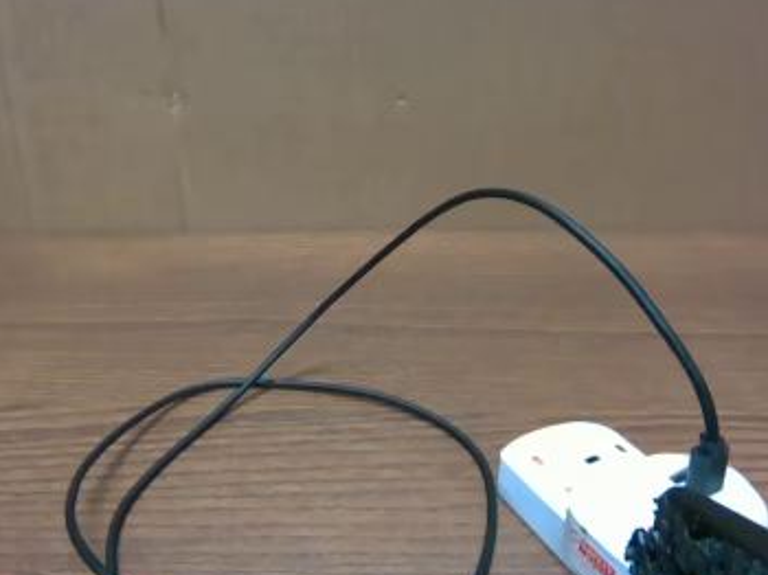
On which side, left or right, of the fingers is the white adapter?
right

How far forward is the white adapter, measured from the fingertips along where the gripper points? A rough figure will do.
5 inches

